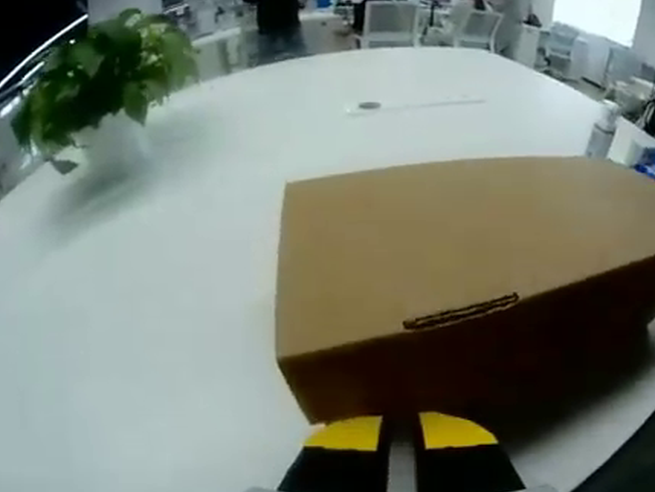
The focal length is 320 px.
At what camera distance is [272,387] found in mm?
212

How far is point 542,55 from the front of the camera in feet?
10.351

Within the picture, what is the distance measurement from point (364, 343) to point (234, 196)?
0.338m

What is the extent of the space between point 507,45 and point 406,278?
397.3 cm

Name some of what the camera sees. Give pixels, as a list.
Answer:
- counter (116, 320)

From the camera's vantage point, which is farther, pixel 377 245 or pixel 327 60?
pixel 327 60

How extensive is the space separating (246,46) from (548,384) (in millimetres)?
3363

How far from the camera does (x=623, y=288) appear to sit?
9.6cm

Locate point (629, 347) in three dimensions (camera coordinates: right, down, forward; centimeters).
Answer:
(25.0, 8.4, 17.1)

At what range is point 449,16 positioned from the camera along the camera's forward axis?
2391 mm

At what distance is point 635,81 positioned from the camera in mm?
1268

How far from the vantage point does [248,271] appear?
29.5 centimetres

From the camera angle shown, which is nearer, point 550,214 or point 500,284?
point 500,284

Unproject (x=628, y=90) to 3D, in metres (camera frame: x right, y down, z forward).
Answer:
(2.082, -1.251, 1.372)

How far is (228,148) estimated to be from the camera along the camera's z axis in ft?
1.609

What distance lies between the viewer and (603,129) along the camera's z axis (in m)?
0.289

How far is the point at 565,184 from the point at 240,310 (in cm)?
26.2

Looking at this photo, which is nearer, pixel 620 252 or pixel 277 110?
pixel 620 252
